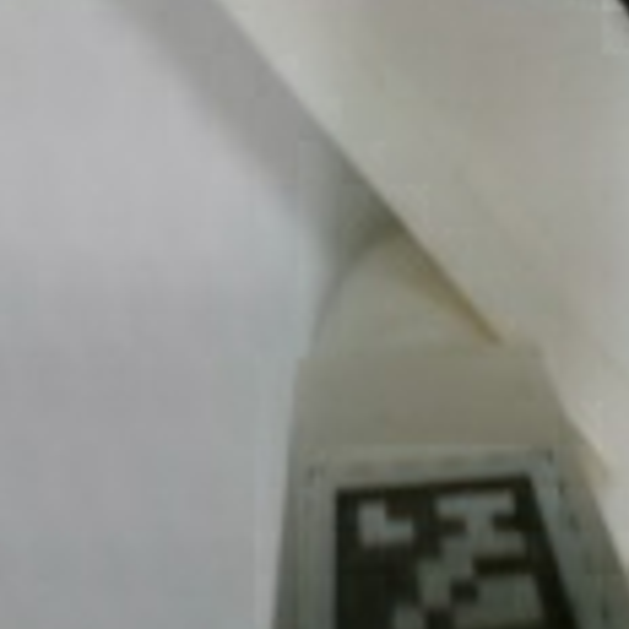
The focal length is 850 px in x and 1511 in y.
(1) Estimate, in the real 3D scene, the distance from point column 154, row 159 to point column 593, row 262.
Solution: About 68 millimetres
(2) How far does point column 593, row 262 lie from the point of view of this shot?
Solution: About 108 millimetres
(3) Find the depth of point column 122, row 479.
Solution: About 148 millimetres
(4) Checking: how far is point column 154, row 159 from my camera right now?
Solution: About 137 millimetres
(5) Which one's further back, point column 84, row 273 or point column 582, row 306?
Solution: Point column 84, row 273
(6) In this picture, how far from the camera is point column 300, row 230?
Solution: About 137 millimetres
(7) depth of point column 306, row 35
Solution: About 106 millimetres
